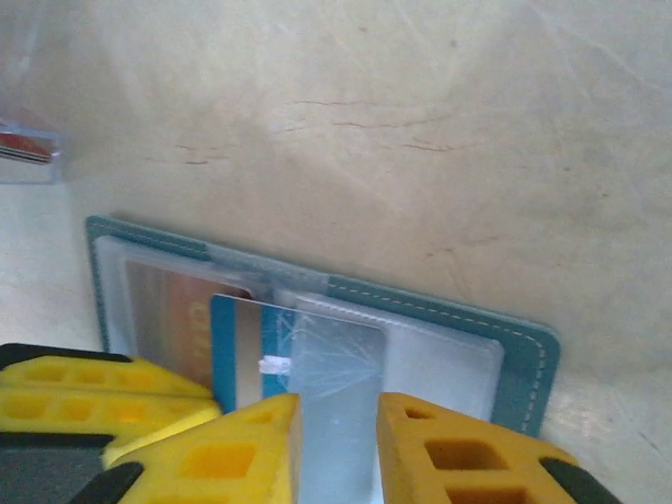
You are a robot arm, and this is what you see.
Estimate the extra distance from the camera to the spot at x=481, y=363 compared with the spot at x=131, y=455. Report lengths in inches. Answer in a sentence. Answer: The distance from the camera to the spot at x=481, y=363 minus the distance to the spot at x=131, y=455 comes out to 1.4 inches.
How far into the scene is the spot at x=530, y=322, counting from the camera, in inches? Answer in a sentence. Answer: The estimated depth of the spot at x=530, y=322 from the camera is 3.9 inches.
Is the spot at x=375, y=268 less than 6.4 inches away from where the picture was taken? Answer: yes
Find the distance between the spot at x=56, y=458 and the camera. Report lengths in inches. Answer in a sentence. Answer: The image puts the spot at x=56, y=458 at a depth of 3.9 inches.
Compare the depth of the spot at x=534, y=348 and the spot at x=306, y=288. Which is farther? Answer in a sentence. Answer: Between the spot at x=306, y=288 and the spot at x=534, y=348, the one that lies farther from the camera is the spot at x=306, y=288.
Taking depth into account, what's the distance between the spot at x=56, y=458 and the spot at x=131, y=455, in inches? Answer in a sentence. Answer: Going straight from the spot at x=56, y=458 to the spot at x=131, y=455 covers 2.0 inches.
